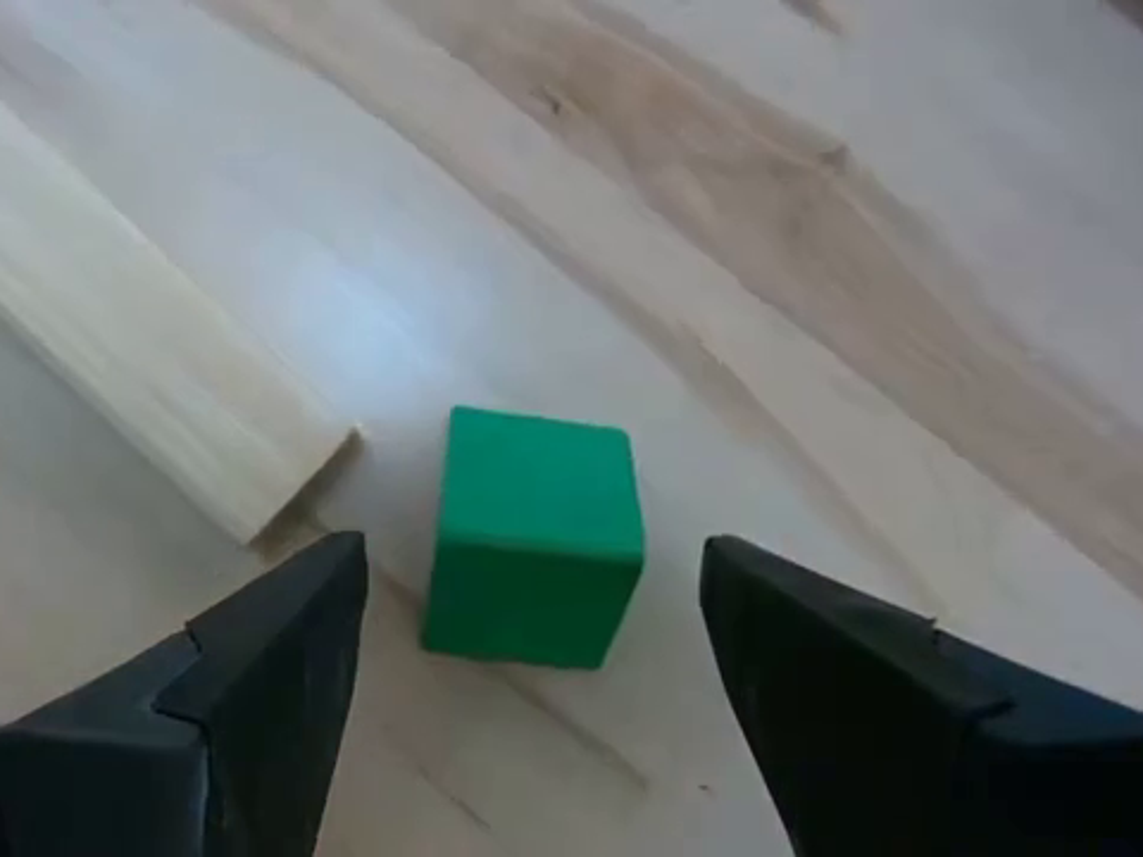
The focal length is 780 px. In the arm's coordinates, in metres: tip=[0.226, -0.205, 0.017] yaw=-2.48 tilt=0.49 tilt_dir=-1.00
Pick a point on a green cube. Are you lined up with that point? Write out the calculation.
Green cube: at (532, 536)
Going straight down, the gripper lands at: (542, 564)
Gap right in the picture ≈ -0.002 m
Gap up in the picture ≈ 0.004 m
Picture right, in the arm's axes = (cos(yaw), sin(yaw)) = (cos(-2.48), sin(-2.48)) = (-0.789, -0.614)
Picture up, in the arm's axes = (-sin(yaw), cos(yaw)) = (0.614, -0.789)
Move = gap right × picture right + gap up × picture up = -0.002 × (-0.789, -0.614) + 0.004 × (0.614, -0.789) = (0.004, -0.002) m
Target = tip + move = (0.226, -0.205) + (0.004, -0.002) = (0.230, -0.207) m
Distance to move = √(0.004² + (-0.002)²) = 0.004 m
Lined up (within 0.02 m)? 0.004 < 0.02, so yes
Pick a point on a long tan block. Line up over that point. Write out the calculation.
Long tan block: at (122, 358)
Going straight down, the gripper lands at: (542, 564)
Gap right in the picture ≈ -0.065 m
Gap up in the picture ≈ 0.032 m
Picture right, in the arm's axes = (cos(yaw), sin(yaw)) = (cos(-2.48), sin(-2.48)) = (-0.789, -0.614)
Picture up, in the arm's axes = (-sin(yaw), cos(yaw)) = (0.614, -0.789)
Move = gap right × picture right + gap up × picture up = -0.065 × (-0.789, -0.614) + 0.032 × (0.614, -0.789) = (0.071, 0.015) m
Target = tip + move = (0.226, -0.205) + (0.071, 0.015) = (0.297, -0.190) m
Distance to move = √(0.071² + 0.015²) = 0.073 m
Lined up already (within 0.02 m)? 0.073 ≥ 0.02, so no
